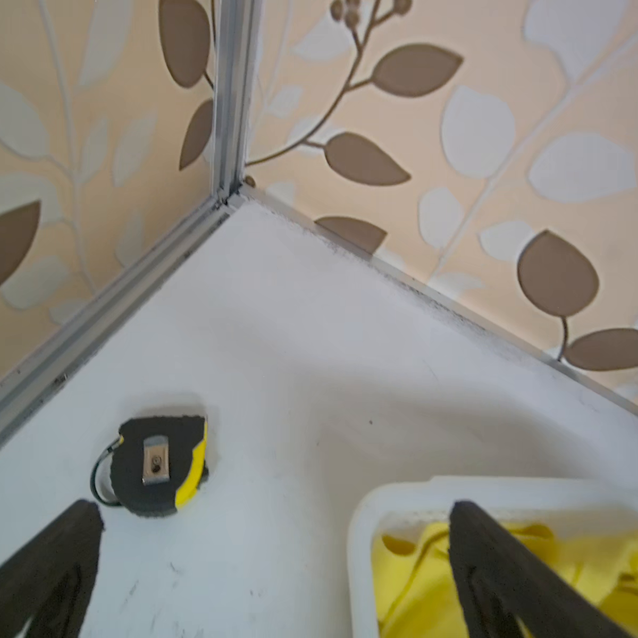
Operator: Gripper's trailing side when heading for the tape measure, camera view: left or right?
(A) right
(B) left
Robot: A
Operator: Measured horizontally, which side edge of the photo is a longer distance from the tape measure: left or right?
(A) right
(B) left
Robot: A
